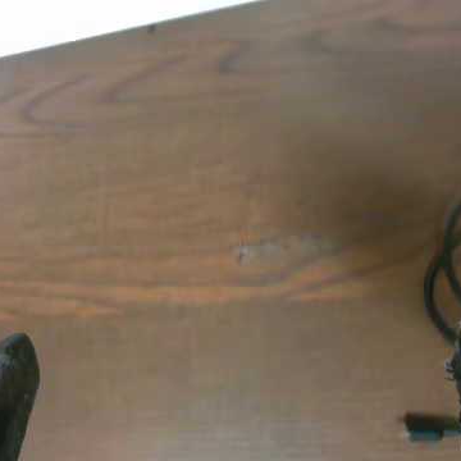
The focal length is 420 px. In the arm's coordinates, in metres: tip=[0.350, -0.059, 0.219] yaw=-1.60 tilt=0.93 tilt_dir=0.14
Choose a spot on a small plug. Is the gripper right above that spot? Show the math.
Small plug: pixel (421, 423)
Going straight down, the gripper lands at: (308, 426)
Gap right in the image: about 0.076 m
Gap up in the image: about 0.001 m
Image right, in the arm's axes = (cos(yaw), sin(yaw)) = (cos(-1.60), sin(-1.60)) = (-0.029, -1.000)
Image up, in the arm's axes = (-sin(yaw), cos(yaw)) = (1.000, -0.029)
Move = gap right * image right + gap up * image up = 0.076 * (-0.029, -1.000) + 0.001 * (1.000, -0.029) = (-0.001, -0.076) m
Goal = tip + move = (0.350, -0.059) + (-0.001, -0.076) = (0.349, -0.135) m
Length of the move = sqrt((-0.001)^2 + (-0.076)^2) = 0.076 m
Lined up (within 0.02 m)? 0.076 >= 0.02, so no
